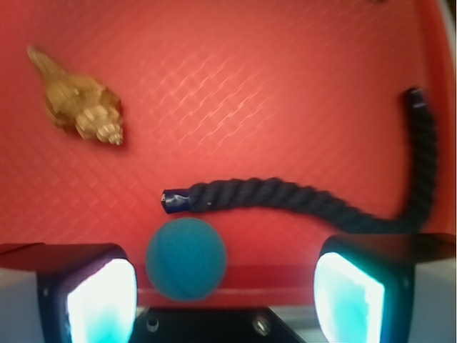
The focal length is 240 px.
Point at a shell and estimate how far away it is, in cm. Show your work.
Pixel: (81, 103)
Edge pixels: (59, 127), (85, 76)
Apparent size = √((85 - 59)² + (127 - 76)²) = 57 px
Real size ≈ 2.9 cm
Distance from the camera = focal length × real size / apparent size = 240 × 2.9 / 57 = 12.2 cm
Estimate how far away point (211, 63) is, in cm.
14.2
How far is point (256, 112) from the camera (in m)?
0.14
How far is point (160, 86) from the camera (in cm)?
14.0
